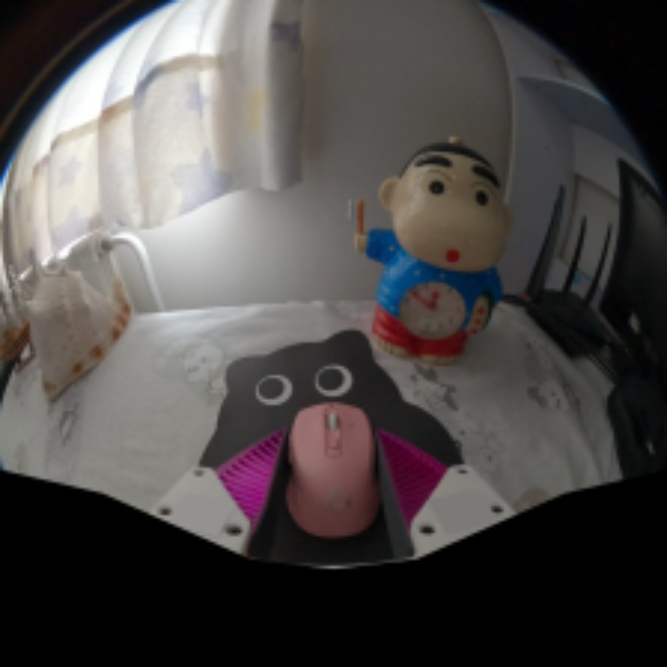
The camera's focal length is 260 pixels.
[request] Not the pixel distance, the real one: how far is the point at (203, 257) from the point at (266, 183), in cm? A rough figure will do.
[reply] 25 cm
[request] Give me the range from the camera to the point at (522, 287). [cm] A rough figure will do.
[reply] 57 cm
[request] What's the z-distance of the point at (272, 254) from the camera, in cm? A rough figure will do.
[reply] 54 cm
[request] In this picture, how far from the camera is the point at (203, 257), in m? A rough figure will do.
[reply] 0.52 m
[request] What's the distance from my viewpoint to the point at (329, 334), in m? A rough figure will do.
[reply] 0.30 m
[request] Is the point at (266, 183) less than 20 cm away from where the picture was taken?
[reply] nope
